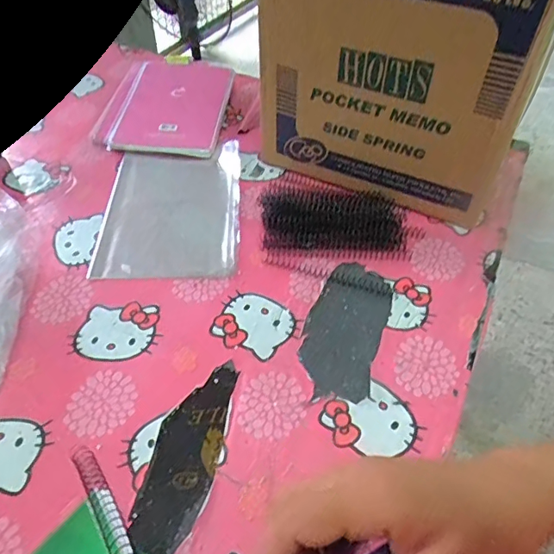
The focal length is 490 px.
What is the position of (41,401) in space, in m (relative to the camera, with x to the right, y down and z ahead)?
(-0.221, 0.117, 0.456)

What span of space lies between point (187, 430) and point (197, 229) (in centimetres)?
25.5

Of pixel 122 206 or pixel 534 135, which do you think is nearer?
pixel 122 206

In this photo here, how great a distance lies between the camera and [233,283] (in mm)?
554

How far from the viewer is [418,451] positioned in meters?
0.422

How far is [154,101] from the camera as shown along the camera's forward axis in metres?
0.764

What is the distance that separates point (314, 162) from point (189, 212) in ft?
0.586

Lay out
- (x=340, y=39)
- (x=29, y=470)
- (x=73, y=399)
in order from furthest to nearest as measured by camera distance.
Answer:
(x=340, y=39)
(x=73, y=399)
(x=29, y=470)

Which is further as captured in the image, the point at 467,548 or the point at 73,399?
the point at 73,399

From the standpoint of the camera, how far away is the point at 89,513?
25.6cm

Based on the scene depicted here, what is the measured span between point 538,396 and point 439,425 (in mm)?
1169

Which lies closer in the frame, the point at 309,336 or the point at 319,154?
the point at 309,336

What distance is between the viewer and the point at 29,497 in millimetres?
398

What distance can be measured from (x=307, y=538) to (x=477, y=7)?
450 millimetres

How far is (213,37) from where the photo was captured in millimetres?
2031

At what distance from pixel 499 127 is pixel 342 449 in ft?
1.184

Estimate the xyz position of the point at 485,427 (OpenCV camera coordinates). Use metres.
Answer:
(0.575, 0.416, 1.346)

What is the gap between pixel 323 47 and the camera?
1.752 feet

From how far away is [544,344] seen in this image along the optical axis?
1.529 metres

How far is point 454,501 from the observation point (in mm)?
203

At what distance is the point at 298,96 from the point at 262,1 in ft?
0.361

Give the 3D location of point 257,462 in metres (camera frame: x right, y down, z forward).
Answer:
(-0.017, 0.159, 0.416)

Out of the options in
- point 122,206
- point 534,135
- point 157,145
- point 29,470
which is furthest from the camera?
point 534,135
